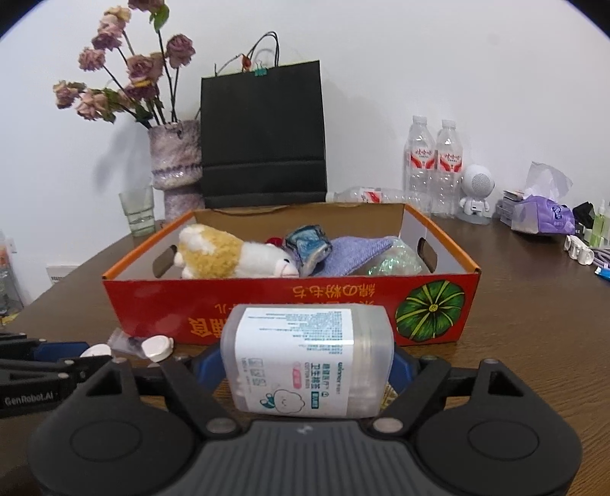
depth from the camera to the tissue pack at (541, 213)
around 41.7 centimeters

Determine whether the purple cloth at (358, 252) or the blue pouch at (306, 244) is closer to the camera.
the purple cloth

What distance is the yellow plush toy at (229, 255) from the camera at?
around 25.5 centimeters

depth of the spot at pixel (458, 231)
around 51.4 centimeters

